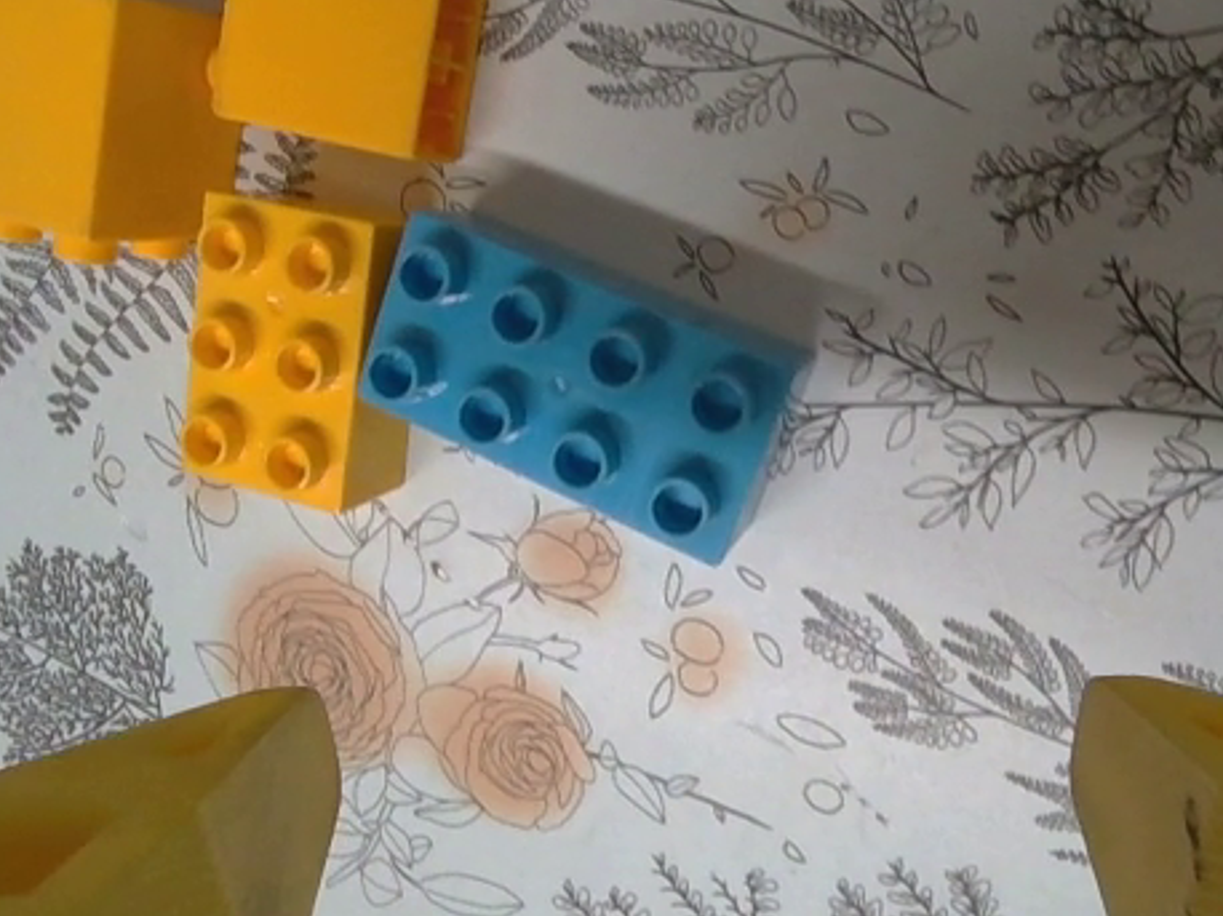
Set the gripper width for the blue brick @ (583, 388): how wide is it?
3.3 cm

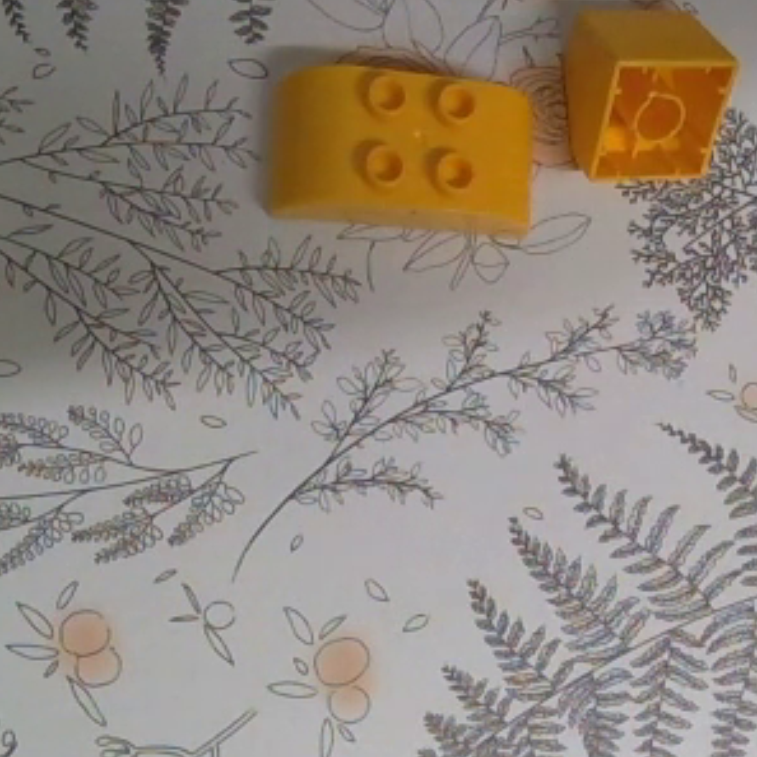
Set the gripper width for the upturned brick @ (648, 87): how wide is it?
4.0 cm

